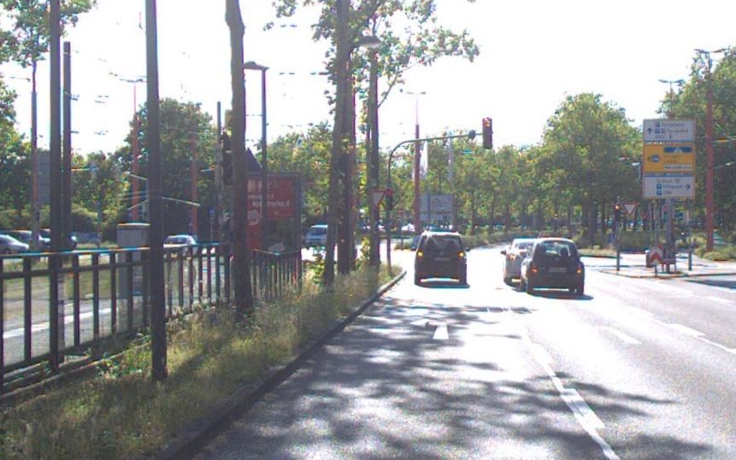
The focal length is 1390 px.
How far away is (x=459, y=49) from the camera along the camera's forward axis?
48643 millimetres

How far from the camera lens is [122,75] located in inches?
1422

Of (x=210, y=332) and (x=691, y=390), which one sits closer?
(x=691, y=390)

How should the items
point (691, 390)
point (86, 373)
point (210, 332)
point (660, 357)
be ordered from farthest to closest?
point (660, 357), point (210, 332), point (691, 390), point (86, 373)

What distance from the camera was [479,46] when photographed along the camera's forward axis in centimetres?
4853

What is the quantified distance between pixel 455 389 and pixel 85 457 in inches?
268

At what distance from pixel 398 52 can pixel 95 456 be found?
42228 millimetres

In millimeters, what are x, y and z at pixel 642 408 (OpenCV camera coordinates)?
(2553, 1587, 12744)

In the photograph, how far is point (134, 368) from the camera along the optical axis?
11.6 metres

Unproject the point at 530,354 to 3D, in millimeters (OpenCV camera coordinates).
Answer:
(2177, 1599, 18429)

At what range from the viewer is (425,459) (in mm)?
9797

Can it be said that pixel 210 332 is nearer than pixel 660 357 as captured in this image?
Yes

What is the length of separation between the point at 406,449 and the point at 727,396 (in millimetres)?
4983

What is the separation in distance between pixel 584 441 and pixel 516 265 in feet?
113

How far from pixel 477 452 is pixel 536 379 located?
527 centimetres

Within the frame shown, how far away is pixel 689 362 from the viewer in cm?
1760

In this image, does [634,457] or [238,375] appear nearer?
[634,457]

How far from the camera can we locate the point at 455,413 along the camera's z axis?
1228 cm

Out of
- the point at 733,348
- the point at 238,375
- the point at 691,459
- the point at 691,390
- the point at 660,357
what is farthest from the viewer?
the point at 733,348

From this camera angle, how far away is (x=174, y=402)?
10.6m

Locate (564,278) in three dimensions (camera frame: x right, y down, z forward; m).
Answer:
(5.47, 1.29, 38.44)

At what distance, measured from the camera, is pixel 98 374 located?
41.5ft

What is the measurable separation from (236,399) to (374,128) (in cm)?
3994
